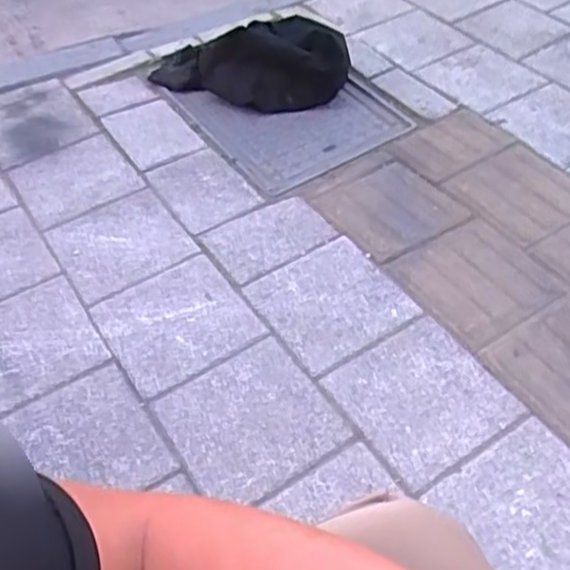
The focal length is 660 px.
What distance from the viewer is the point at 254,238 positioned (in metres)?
1.312

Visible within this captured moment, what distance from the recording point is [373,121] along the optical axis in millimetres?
1570

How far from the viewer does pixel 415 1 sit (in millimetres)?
1928

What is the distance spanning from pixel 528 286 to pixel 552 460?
0.328 meters

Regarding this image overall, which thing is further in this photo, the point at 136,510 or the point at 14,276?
the point at 14,276

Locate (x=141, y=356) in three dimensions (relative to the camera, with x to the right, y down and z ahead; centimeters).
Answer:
(-24.4, 12.1, 113.4)

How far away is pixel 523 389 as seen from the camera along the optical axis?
1049mm

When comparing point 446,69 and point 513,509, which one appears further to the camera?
point 446,69

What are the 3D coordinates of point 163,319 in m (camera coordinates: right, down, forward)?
(-0.217, 0.061, 1.189)

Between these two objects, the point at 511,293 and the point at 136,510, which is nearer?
the point at 136,510

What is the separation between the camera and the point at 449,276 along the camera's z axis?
4.010ft

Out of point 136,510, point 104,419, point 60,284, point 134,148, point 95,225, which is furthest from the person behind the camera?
point 134,148

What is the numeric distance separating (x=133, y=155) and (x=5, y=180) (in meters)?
0.278

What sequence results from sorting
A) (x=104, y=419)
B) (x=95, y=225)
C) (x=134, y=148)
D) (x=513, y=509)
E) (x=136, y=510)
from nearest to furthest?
(x=136, y=510), (x=513, y=509), (x=104, y=419), (x=95, y=225), (x=134, y=148)

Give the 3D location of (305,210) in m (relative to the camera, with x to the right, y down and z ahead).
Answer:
(0.042, -0.155, 1.377)

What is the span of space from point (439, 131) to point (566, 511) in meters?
0.901

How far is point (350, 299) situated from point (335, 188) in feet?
1.031

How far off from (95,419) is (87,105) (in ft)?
3.008

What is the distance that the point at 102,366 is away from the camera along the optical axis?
112.6 centimetres

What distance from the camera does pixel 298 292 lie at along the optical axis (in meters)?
1.223

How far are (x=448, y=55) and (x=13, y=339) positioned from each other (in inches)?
49.32

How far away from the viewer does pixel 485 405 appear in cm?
104.3

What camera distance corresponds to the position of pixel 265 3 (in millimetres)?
2071
